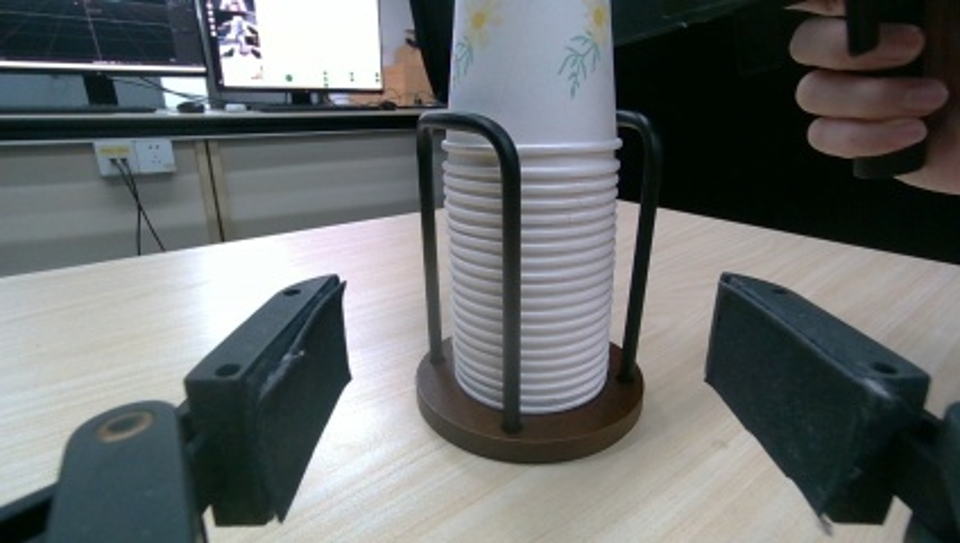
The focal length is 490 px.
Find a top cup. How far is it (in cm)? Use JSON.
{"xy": [530, 62], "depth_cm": 16.6}
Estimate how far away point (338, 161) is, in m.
1.651
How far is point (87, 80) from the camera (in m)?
1.520
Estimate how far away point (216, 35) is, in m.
1.591
